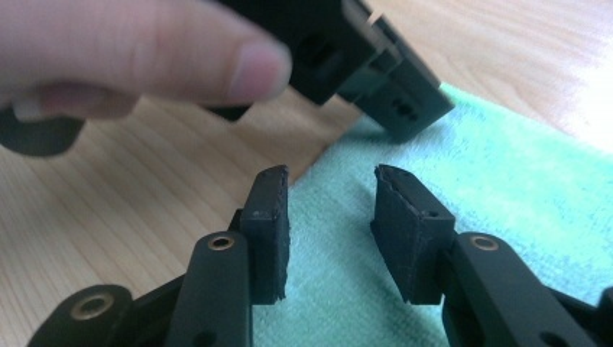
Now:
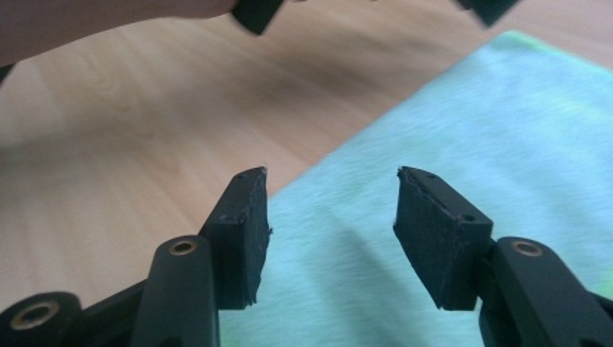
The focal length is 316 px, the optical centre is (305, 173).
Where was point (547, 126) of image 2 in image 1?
[518, 235]
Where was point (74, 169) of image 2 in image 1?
out of view
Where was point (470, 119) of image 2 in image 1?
hidden
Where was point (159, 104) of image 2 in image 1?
out of view
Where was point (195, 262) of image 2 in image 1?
on the gripper
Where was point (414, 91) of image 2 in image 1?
[323, 165]
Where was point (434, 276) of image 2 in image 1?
on the gripper
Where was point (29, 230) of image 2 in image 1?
out of view
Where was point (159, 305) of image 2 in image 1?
on the gripper
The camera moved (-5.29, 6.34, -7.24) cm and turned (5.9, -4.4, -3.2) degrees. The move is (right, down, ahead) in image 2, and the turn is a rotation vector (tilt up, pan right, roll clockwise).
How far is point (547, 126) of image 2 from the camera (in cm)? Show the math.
Same point in image 1: (518, 235)
Lens distortion: small
Without the rotation = (518, 235) rotated by (-5.9, 4.4, 3.2) degrees = (557, 288)
Parallax in y = 288 - 126 = 162 px
Pixels from centre = 288 - 173 = 115 px
Depth = (focal length * move down - pixels from centre * move ahead) / parallax = (316 * 6.34 - 115 * (-7.24)) / 162 = (2003.44 - (-832.6)) / 162 = 2836.04 / 162 = 17.5 cm
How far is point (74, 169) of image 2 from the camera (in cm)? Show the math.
Same point in image 1: out of view, so can't triangulate
Estimated depth: about 18.9 cm
